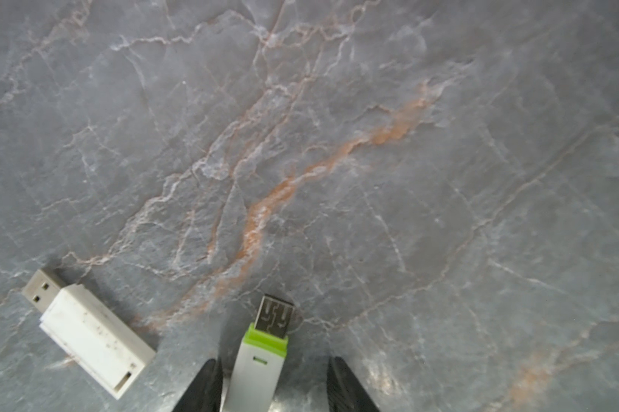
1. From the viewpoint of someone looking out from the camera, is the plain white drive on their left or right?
left
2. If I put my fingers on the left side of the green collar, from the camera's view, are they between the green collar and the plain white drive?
yes
